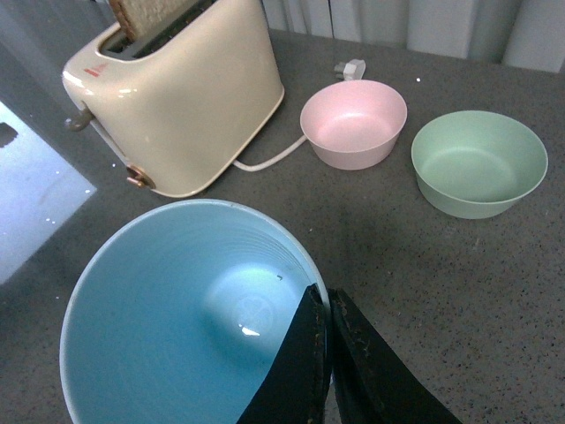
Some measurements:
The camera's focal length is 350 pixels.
To grasp the green bowl, what opening width is needed? Answer: 0.117 m
Quick one: depth of the green bowl? Answer: 0.370 m
